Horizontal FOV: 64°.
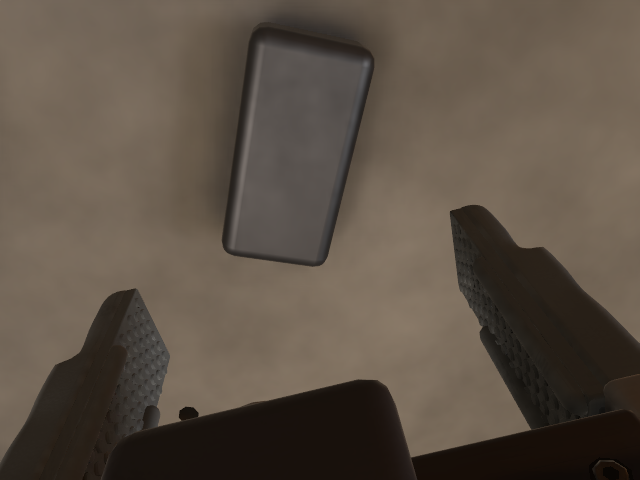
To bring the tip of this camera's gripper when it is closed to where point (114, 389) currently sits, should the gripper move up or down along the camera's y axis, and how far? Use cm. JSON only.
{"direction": "down", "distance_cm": 2.0}

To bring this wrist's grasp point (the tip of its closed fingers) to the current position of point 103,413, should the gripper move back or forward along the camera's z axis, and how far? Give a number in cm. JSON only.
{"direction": "back", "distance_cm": 4.6}

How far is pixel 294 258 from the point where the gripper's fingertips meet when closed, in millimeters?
122

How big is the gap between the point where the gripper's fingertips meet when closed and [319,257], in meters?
0.123

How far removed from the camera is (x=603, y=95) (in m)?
0.285

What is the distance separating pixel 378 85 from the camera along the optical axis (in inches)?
10.74

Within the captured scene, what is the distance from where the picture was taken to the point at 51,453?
101mm

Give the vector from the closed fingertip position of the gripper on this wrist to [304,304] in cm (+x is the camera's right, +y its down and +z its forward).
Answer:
(-0.5, 2.8, 17.9)

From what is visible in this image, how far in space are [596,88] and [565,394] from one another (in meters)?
0.252

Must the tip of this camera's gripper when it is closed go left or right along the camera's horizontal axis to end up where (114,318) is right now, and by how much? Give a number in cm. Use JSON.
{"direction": "left", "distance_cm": 5.1}

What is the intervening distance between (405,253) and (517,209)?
0.242ft

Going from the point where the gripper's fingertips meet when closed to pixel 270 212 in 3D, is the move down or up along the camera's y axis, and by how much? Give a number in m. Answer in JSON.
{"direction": "up", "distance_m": 0.029}

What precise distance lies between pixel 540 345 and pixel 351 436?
6.2 cm

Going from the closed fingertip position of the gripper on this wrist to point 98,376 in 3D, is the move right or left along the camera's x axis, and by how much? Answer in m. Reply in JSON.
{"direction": "left", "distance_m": 0.046}

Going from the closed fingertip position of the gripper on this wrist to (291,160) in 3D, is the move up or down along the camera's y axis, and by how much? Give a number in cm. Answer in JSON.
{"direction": "up", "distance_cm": 5.4}

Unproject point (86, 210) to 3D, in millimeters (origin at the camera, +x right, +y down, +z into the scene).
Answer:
(-134, -17, 293)

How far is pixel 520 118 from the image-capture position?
288 mm

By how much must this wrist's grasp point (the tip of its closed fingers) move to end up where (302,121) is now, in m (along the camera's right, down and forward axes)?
(-0.003, -0.071, 0.086)

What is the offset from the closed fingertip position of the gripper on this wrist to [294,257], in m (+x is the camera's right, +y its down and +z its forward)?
(-0.009, -0.005, 0.121)

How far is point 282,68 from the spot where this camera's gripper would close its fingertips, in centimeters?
11.9
